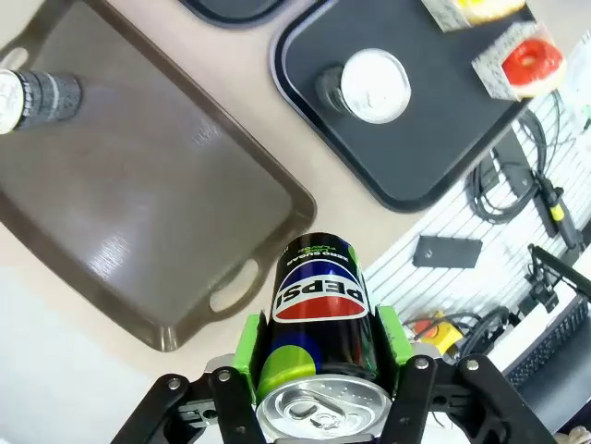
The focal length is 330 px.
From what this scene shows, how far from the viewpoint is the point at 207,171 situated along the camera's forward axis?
1.114 feet

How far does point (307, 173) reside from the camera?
36.3cm

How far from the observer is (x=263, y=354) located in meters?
0.119

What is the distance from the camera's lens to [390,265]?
0.609 m

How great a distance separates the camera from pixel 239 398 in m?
0.086

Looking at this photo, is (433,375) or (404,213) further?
(404,213)

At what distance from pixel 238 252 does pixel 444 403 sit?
32.0 cm

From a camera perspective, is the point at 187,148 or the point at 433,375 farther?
the point at 187,148

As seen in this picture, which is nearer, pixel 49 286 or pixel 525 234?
pixel 49 286

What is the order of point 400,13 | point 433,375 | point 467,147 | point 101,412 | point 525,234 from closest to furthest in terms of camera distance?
point 433,375 → point 400,13 → point 467,147 → point 101,412 → point 525,234

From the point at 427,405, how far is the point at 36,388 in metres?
0.692

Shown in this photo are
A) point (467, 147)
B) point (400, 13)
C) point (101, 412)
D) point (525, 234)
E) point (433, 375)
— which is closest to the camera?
point (433, 375)

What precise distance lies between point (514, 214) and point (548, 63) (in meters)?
0.417

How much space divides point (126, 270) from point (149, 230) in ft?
0.211

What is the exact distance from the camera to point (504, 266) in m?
0.679

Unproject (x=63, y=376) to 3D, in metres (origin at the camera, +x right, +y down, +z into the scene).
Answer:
(-0.408, 0.234, 0.433)

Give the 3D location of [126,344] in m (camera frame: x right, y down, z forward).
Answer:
(-0.255, 0.153, 0.421)

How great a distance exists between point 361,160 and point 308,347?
29.4cm

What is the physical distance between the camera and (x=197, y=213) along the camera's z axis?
1.171 ft

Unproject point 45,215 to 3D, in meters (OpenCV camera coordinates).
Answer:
(-0.312, -0.029, 0.321)

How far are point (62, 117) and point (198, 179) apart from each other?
166mm

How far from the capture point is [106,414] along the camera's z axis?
1.600 feet

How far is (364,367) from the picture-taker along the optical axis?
0.324ft
